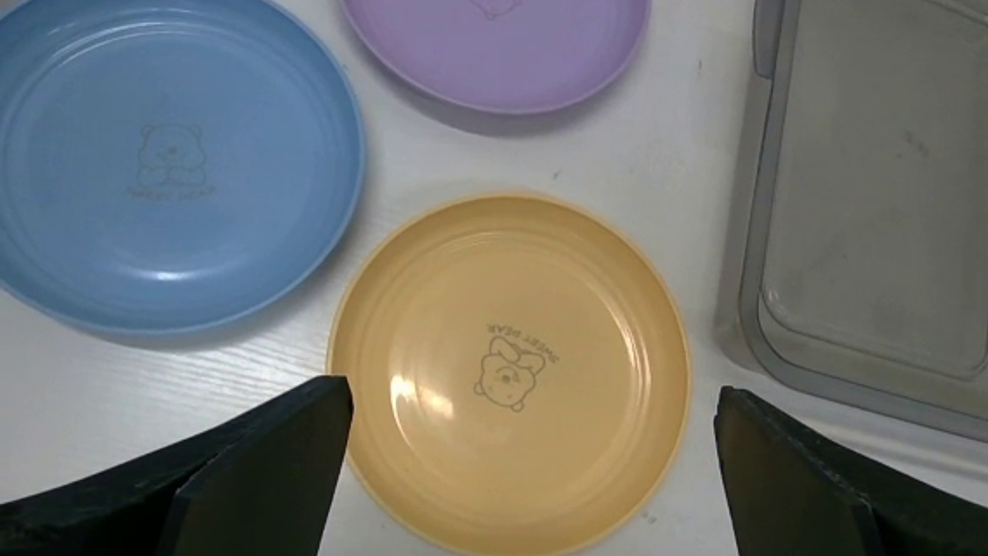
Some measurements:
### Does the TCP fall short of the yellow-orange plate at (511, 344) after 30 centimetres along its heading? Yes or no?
No.

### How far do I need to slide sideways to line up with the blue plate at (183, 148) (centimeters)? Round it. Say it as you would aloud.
Left twenty centimetres.

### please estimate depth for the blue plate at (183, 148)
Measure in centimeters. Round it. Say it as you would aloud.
Thirty-six centimetres.

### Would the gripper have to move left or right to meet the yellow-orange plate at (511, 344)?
Left.

